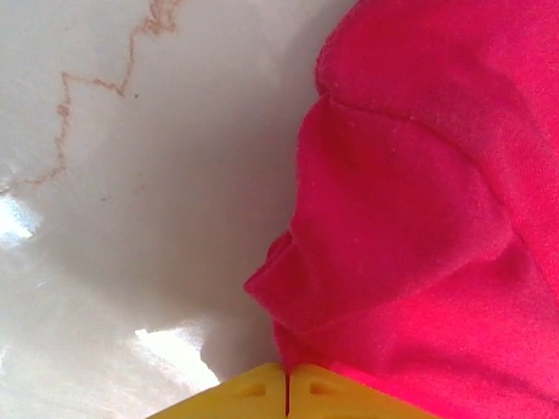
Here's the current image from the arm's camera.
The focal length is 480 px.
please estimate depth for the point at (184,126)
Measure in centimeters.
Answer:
The camera is separated from the point at (184,126) by 9.3 cm.
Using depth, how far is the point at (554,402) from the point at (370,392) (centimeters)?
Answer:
Between the point at (554,402) and the point at (370,392), the distance is 7.0 cm.
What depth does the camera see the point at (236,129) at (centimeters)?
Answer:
The point at (236,129) sits 9.5 cm from the camera.
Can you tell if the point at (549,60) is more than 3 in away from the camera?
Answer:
yes
